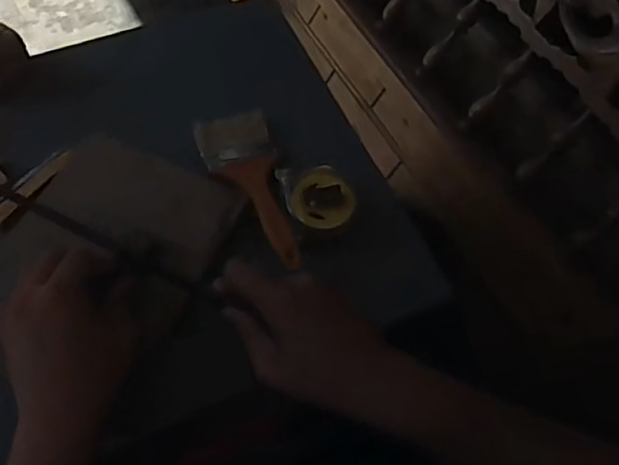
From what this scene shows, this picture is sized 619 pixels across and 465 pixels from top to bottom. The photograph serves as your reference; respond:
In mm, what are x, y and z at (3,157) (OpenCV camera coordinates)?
(-280, -68, 551)

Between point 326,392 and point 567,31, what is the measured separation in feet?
1.774

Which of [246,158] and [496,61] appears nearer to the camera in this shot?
[246,158]

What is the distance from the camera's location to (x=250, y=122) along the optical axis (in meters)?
0.578

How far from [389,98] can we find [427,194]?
160 millimetres

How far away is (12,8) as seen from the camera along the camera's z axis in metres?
1.355

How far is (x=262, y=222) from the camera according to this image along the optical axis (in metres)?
0.505

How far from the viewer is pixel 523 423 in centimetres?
79.0

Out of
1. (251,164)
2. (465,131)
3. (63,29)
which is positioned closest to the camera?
(251,164)

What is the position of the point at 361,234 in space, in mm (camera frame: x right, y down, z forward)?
(44, 2, 511)

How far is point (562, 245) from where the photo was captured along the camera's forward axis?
28.29 inches

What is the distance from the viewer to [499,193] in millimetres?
763

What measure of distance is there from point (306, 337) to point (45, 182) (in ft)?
0.863

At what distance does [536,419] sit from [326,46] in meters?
0.637

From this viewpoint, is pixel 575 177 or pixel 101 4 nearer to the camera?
pixel 575 177

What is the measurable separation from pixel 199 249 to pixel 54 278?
11.9cm

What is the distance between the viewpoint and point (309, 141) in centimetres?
56.7

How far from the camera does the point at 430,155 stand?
2.789ft

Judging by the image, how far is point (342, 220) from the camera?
0.513 metres

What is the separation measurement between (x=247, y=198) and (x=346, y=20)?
534mm

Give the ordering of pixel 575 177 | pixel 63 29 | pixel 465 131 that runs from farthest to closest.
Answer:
pixel 63 29, pixel 465 131, pixel 575 177

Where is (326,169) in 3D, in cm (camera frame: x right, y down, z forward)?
(1.5, -5.6, 53.8)

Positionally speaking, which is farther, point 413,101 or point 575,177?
point 413,101
